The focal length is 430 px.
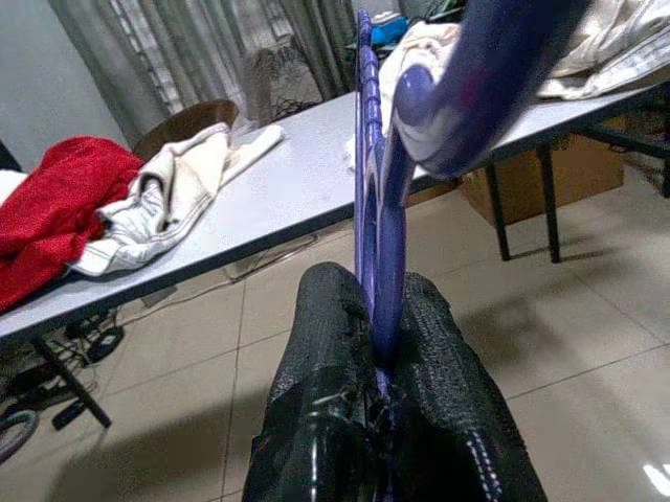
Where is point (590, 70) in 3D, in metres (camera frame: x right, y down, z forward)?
(0.295, -0.204, 0.490)

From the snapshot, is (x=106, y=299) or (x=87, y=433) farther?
(x=87, y=433)

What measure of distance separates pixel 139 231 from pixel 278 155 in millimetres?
286

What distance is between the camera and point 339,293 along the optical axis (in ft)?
0.247

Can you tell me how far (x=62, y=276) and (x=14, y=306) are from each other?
0.061 metres

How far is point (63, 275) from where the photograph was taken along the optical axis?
1.756ft

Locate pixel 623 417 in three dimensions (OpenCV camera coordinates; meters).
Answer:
(0.561, 0.334, 0.829)

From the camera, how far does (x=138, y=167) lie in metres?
0.687

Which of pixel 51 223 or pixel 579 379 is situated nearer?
pixel 51 223

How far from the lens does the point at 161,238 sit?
50.0cm

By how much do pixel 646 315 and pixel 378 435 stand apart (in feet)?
3.848

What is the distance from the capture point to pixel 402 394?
0.062m

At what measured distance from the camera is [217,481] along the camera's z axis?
100.8 cm

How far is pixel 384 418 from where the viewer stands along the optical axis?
61 mm

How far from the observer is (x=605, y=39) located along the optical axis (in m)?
0.462

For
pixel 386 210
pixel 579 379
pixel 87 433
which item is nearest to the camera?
pixel 386 210

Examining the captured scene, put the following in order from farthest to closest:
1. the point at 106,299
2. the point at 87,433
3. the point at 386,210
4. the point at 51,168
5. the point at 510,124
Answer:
the point at 87,433, the point at 51,168, the point at 106,299, the point at 386,210, the point at 510,124

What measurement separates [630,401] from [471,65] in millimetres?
1042

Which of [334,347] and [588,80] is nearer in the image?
[334,347]

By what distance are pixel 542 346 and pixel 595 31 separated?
74.7cm

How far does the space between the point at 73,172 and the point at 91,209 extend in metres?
0.069

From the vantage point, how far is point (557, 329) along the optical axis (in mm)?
1035

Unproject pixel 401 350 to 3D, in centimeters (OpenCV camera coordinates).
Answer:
(1.1, 1.7, 6.8)
